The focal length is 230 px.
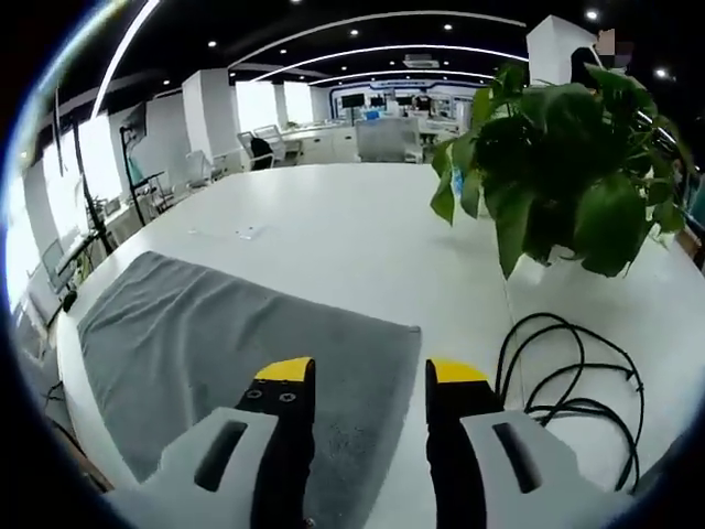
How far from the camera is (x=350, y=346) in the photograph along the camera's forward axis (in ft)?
0.726

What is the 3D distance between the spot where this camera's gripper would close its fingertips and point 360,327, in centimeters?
11.6

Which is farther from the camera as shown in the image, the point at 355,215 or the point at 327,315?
the point at 355,215

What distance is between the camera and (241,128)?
432.5 centimetres

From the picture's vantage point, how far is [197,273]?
1.100 feet

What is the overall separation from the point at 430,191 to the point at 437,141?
78.51 inches

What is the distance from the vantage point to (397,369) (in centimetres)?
19.6

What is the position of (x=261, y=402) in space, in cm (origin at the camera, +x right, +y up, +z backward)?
(-3.5, -5.0, -6.3)

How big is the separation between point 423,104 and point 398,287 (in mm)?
5658

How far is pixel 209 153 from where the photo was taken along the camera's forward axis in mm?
3266

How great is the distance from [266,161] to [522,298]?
267.4cm

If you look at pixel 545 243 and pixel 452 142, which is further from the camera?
pixel 452 142

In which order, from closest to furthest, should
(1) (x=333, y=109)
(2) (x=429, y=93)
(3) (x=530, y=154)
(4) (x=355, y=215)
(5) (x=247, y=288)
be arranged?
(3) (x=530, y=154), (5) (x=247, y=288), (4) (x=355, y=215), (2) (x=429, y=93), (1) (x=333, y=109)

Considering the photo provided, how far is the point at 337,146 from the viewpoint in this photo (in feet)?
7.965

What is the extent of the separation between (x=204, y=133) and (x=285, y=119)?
2844mm

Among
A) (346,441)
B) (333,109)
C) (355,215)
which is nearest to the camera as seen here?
(346,441)

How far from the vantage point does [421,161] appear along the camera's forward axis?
2.012 metres

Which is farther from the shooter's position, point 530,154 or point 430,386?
point 530,154

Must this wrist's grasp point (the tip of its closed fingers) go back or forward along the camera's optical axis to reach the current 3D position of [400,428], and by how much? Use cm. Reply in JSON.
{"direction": "forward", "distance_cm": 2.2}

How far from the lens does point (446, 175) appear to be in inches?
12.65

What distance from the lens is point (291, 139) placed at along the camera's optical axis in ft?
8.853

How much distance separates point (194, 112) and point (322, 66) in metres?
3.753

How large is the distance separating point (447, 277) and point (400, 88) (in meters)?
6.650

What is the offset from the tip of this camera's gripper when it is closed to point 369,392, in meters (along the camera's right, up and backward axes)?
(-0.007, -0.062, -0.051)

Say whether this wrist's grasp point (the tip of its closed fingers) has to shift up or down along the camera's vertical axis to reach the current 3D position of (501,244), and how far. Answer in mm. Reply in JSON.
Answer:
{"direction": "up", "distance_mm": 68}

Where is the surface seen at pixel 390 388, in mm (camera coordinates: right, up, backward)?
(22, -115, -181)

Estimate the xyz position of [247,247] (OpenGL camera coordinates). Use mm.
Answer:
(-220, 19, -398)
